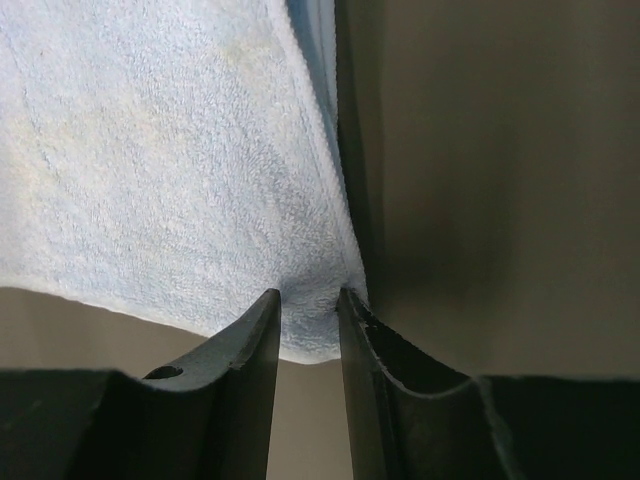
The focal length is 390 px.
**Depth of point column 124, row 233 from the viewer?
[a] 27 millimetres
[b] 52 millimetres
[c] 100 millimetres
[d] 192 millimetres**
[d]

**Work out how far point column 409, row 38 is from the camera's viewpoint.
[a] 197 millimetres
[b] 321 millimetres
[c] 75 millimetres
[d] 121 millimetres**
[d]

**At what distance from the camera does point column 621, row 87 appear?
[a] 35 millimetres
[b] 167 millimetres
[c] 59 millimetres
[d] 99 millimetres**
[d]

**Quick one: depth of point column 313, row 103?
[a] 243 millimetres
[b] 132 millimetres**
[b]

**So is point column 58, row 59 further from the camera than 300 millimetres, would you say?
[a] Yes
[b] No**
[b]

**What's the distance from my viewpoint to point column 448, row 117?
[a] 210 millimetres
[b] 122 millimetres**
[b]

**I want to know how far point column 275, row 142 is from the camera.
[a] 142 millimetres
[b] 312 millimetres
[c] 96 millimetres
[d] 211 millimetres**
[a]

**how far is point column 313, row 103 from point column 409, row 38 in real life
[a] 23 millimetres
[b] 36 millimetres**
[b]

